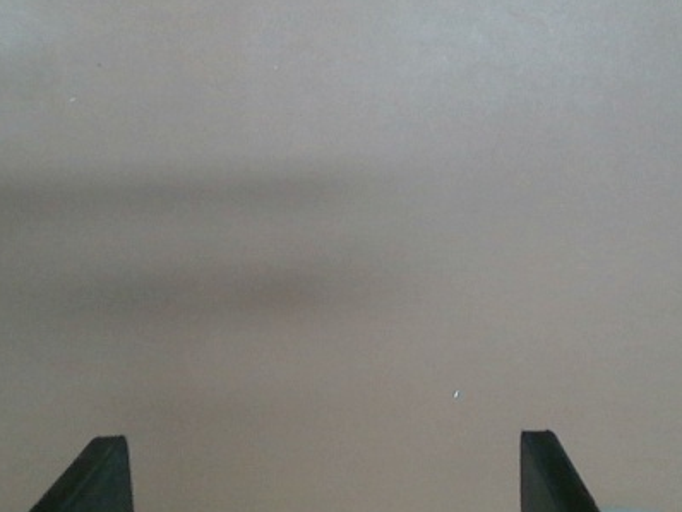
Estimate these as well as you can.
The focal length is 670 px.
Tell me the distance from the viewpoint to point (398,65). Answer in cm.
55.9 centimeters

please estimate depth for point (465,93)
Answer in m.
0.561 meters

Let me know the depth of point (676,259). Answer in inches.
23.1 inches

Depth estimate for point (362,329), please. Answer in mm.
623 millimeters

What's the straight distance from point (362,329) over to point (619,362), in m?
0.242 meters

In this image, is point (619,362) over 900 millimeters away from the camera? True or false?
false

